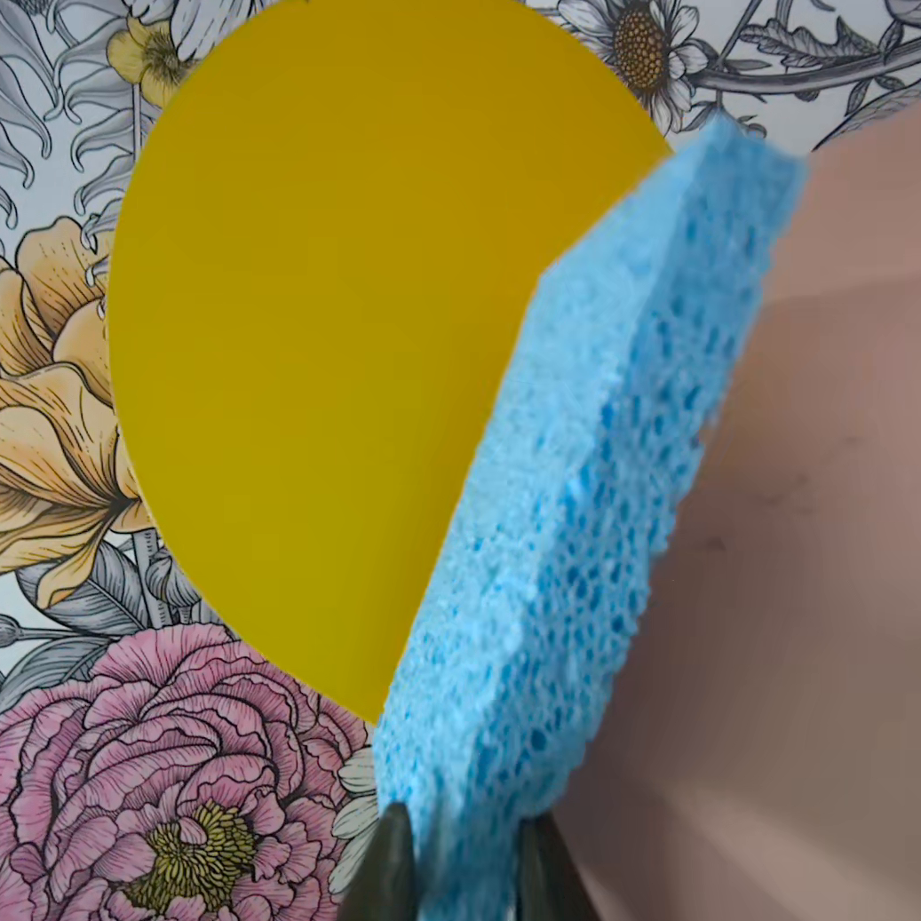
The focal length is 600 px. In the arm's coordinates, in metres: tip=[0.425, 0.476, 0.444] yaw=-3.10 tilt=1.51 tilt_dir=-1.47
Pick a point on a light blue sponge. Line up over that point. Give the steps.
Light blue sponge: pixel (641, 312)
Going straight down, the gripper lands at: (544, 884)
Error right in the image ≈ 0.067 m
Error up in the image ≈ 0.025 m
Image right, in the arm's axes = (cos(yaw), sin(yaw)) = (cos(-3.10), sin(-3.10)) = (-0.999, -0.042)
Image up, in the arm's axes = (-sin(yaw), cos(yaw)) = (0.042, -0.999)
Move = error right × image right + error up × image up = 0.067 × (-0.999, -0.042) + 0.025 × (0.042, -0.999) = (-0.066, -0.028) m
Target = tip + move = (0.425, 0.476) + (-0.066, -0.028) = (0.359, 0.448) m
Length of the move = √((-0.066)² + (-0.028)²) = 0.072 m
Lined up before the move (within 0.02 m)? 0.072 ≥ 0.02, so no
